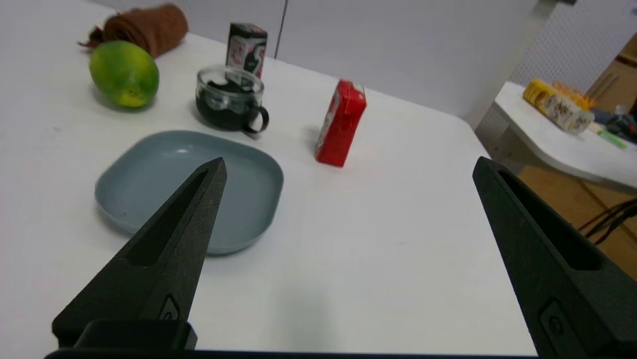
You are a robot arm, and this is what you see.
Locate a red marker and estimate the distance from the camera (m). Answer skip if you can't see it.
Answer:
skip
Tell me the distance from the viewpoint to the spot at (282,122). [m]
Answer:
approx. 0.438 m
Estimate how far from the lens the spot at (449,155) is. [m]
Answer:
approx. 0.507 m
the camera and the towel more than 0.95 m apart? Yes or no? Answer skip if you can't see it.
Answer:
no
